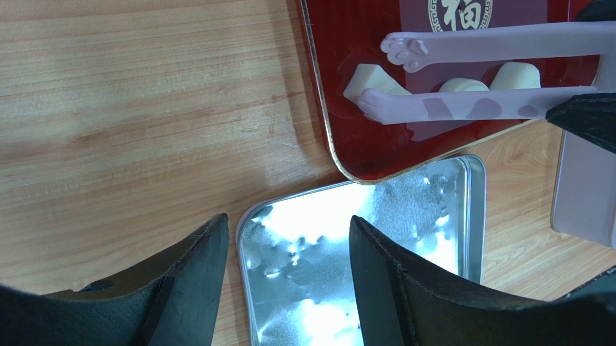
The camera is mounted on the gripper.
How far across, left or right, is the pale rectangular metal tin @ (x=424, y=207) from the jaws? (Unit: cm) right 9.5 centimeters
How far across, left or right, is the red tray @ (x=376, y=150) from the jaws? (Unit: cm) right 5.4 centimeters
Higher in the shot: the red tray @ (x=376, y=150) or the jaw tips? the red tray @ (x=376, y=150)
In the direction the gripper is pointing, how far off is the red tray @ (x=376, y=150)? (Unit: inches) 2.7 inches
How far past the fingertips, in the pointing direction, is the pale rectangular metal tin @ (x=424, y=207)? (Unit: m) 0.059 meters
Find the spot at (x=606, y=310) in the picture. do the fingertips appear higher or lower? higher
